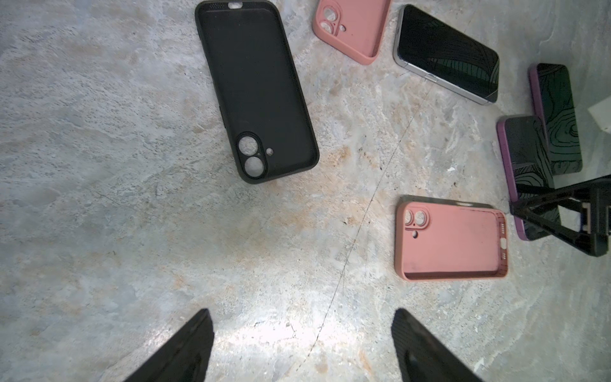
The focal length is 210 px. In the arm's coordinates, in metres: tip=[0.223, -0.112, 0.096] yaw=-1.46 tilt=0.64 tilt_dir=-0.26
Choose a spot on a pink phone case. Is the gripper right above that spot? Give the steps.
Pink phone case: at (457, 247)
Going straight down, the gripper lands at: (270, 274)
Error right in the image ≈ 0.208 m
Error up in the image ≈ 0.014 m
Image right, in the arm's axes = (cos(yaw), sin(yaw)) = (cos(-1.46), sin(-1.46)) = (0.111, -0.994)
Image up, in the arm's axes = (-sin(yaw), cos(yaw)) = (0.994, 0.111)
Move = error right × image right + error up × image up = 0.208 × (0.111, -0.994) + 0.014 × (0.994, 0.111) = (0.037, -0.205) m
Goal = tip + move = (0.223, -0.112) + (0.037, -0.205) = (0.260, -0.317) m
Length of the move = √(0.037² + (-0.205)²) = 0.208 m
Lined up (within 0.02 m)? 0.208 ≥ 0.02, so no
